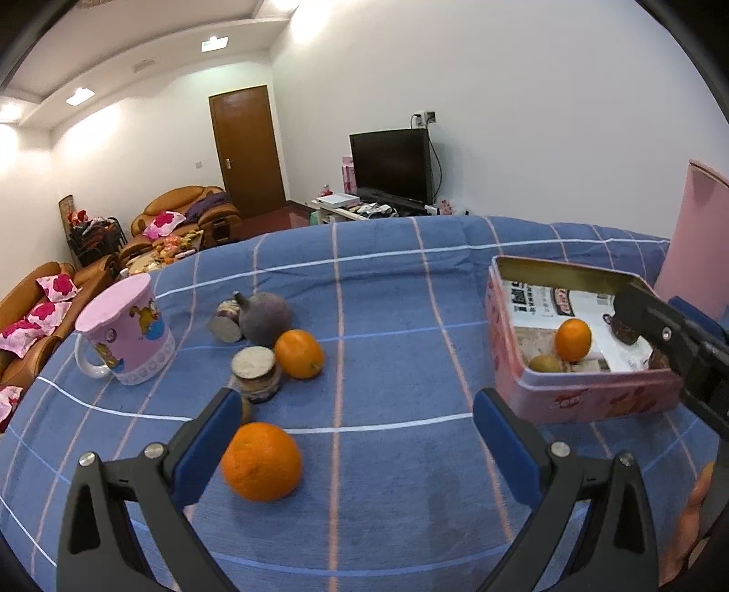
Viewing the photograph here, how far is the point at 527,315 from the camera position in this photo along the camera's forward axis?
230mm

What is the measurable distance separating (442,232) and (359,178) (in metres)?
1.863

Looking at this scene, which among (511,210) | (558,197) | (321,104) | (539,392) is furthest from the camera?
(321,104)

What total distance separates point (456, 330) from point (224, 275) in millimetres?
255

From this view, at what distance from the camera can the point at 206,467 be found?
0.070 meters

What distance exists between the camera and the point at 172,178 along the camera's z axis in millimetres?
2949

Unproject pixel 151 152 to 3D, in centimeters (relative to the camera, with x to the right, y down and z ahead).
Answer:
(-284.1, -220.4, 258.9)

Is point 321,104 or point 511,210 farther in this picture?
point 321,104

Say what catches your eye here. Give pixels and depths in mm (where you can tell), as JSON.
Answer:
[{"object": "pink kettle", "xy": [697, 237]}, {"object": "tin", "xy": [579, 401], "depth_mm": 126}, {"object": "small greenish fruit", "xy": [247, 410]}, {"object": "dark fruit", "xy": [658, 359]}]

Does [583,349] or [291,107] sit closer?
[583,349]

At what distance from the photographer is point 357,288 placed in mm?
276

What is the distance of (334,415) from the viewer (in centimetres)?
17.7

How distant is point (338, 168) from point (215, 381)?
8.710 ft

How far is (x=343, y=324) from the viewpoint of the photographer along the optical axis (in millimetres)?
256

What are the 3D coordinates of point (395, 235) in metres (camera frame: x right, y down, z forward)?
(0.042, -0.081, 0.287)

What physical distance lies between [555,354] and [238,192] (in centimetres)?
431.5

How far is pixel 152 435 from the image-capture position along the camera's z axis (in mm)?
159

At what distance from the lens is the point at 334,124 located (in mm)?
2183
